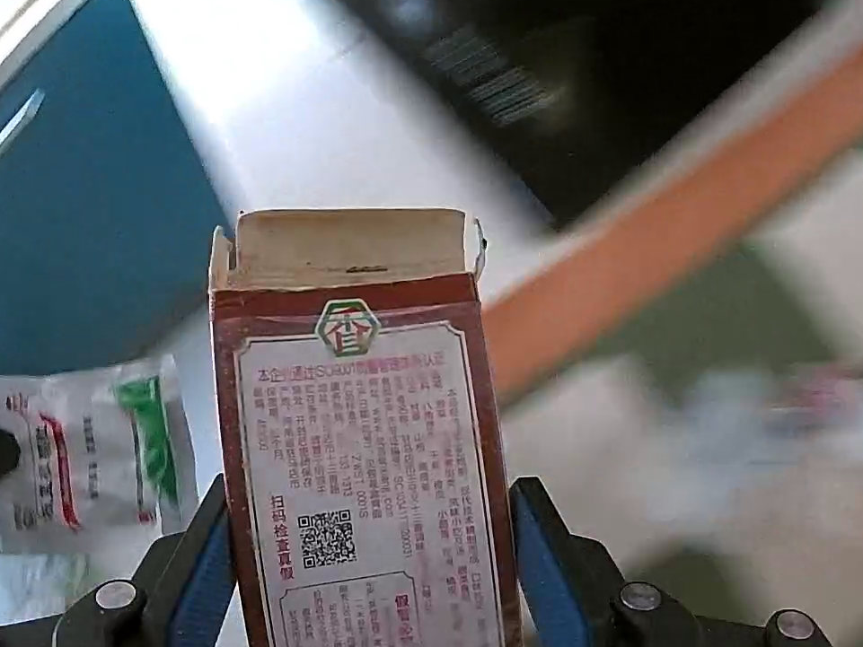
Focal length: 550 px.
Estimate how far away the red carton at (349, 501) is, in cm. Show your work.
True size: about 5.3 cm
Edge pixels: (229, 513), (506, 486)
Size in the image = sqrt((506 - 229)^2 + (513 - 486)^2) = 278 px
Depth = focal length * true size / size in the image = 550 * 5.3 / 278 = 10.5 cm
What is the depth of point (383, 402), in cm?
10.5
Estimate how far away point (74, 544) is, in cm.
18.0
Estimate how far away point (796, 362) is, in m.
0.139
